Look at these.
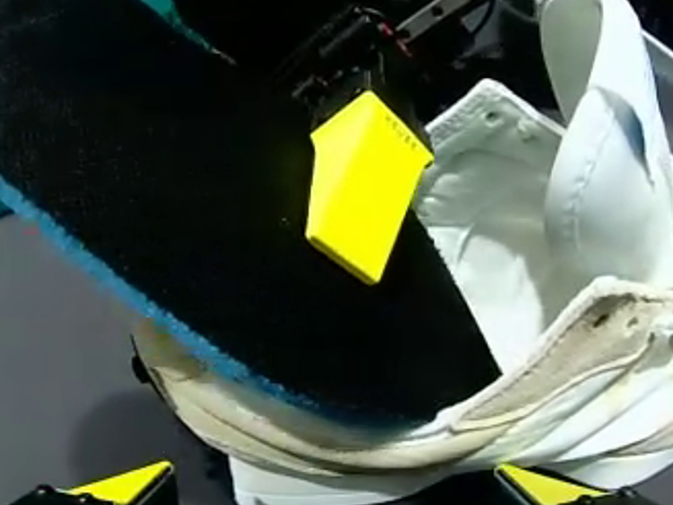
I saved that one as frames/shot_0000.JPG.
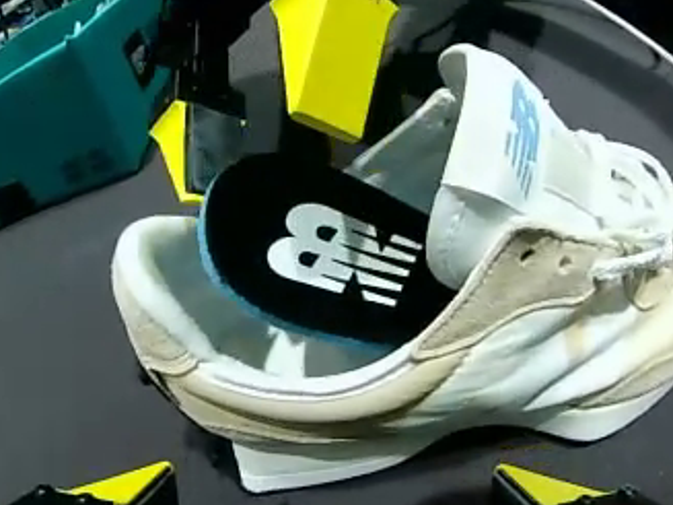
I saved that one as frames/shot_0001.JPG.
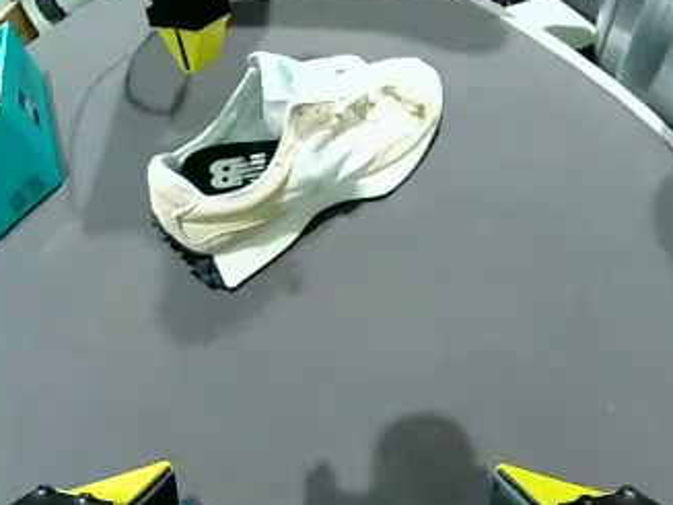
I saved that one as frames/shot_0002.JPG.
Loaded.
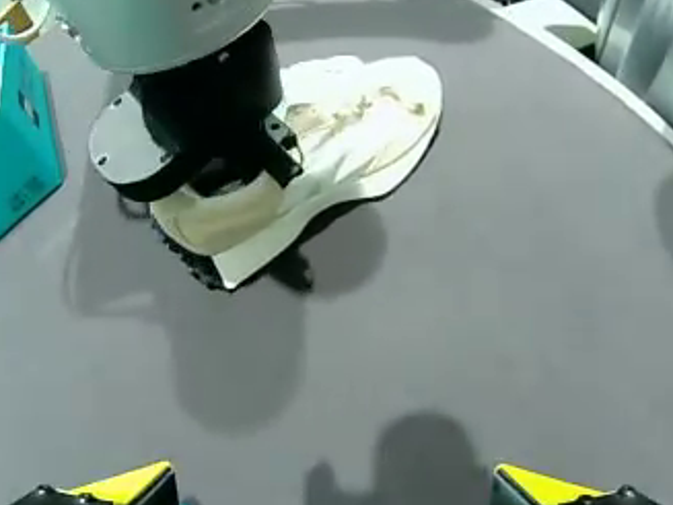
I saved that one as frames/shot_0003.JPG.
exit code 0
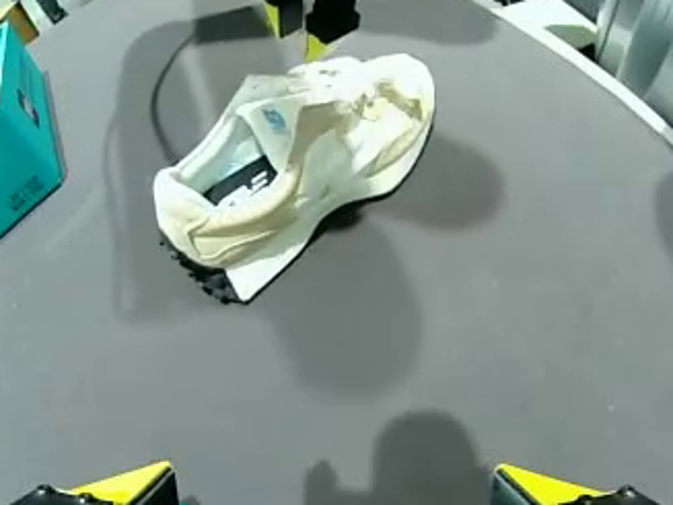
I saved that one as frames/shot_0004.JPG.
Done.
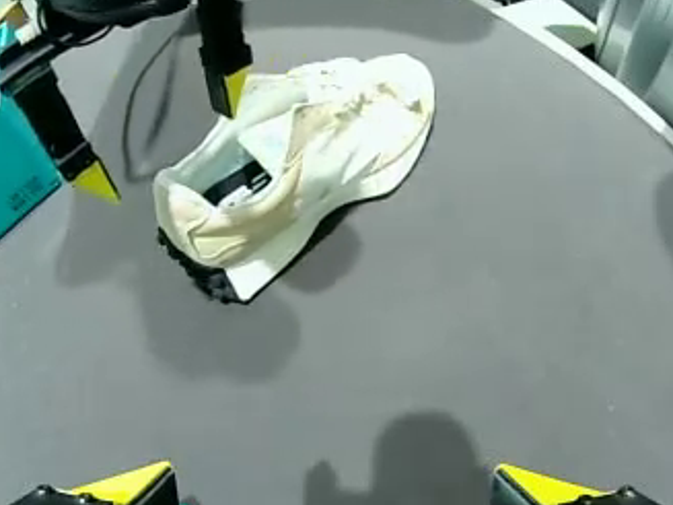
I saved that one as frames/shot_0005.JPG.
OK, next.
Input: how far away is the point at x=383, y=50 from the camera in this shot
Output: 49.8 centimetres.
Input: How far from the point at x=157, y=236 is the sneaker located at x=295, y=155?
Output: 17.5 centimetres.
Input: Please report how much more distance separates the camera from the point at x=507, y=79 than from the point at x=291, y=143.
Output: 15.7 centimetres.
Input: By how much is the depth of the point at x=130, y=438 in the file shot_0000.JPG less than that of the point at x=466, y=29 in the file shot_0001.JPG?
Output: 27.4 centimetres.
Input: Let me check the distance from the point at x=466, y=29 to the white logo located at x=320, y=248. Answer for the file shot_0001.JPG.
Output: 46.0 centimetres.
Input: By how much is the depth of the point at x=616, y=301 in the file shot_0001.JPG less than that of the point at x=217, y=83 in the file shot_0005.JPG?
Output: 11.5 centimetres.
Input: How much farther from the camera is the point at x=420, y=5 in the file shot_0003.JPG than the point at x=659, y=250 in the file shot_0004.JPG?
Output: 22.4 centimetres.
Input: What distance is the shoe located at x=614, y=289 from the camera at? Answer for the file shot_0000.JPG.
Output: 8.4 centimetres.
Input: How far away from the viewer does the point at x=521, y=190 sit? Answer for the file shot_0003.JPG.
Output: 37.5 centimetres.
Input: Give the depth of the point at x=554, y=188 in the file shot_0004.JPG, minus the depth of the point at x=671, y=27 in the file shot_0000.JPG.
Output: -139.2 centimetres.
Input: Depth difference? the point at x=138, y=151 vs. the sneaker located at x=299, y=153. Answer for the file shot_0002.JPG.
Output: 15.4 centimetres.
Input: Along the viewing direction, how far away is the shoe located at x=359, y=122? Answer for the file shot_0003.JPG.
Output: 33.8 centimetres.
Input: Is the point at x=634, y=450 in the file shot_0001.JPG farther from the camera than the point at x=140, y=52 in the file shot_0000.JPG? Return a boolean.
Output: True
